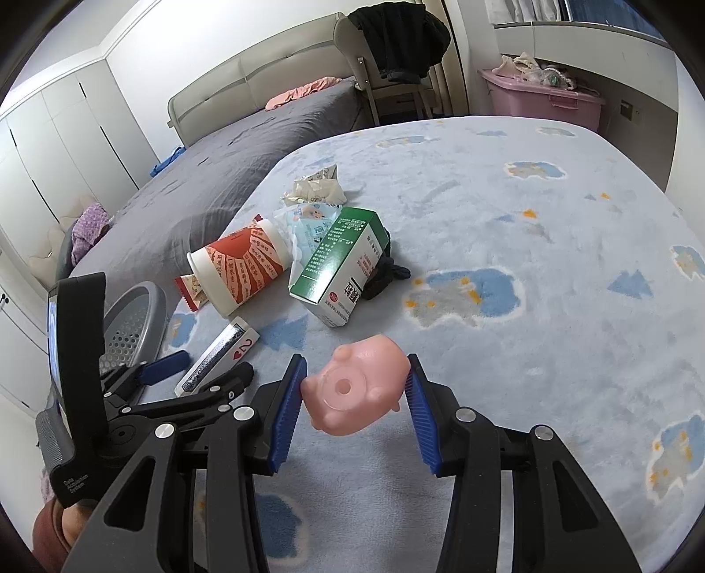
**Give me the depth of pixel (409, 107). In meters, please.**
about 1.542 meters

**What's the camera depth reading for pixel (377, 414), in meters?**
about 0.098 meters

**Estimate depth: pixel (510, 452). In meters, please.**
about 0.062 meters

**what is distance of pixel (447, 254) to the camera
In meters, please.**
about 0.212 meters

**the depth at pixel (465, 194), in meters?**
about 0.258 meters

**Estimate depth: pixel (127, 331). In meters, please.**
about 0.367 meters

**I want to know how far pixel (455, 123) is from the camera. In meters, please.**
about 0.409 meters

